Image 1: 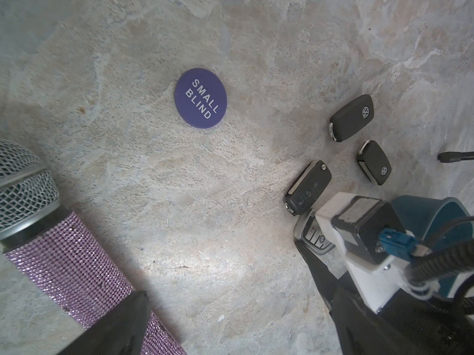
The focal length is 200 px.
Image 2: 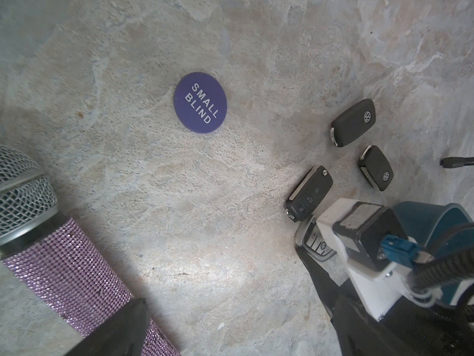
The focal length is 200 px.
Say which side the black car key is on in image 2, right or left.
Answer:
Right.
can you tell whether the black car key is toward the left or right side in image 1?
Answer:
Right.
